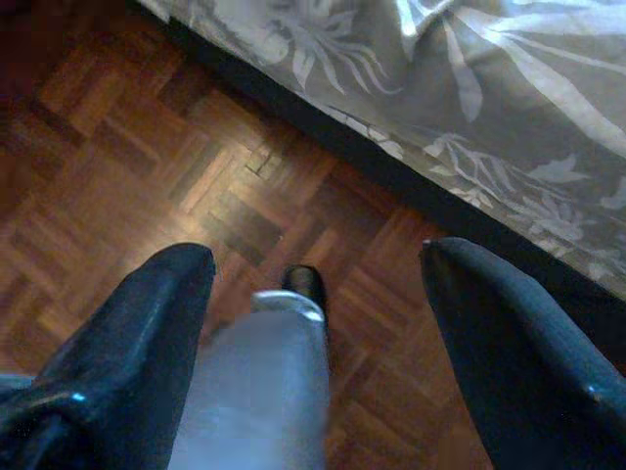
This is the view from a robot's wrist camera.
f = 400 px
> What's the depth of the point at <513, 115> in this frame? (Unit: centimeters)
30.3 centimeters
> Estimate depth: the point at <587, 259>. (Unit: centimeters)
43.7 centimeters
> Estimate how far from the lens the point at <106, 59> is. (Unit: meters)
0.692 meters
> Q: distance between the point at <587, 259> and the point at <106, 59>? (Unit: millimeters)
797 millimeters
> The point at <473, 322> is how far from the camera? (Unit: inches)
3.1 inches
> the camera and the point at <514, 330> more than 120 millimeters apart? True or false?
false
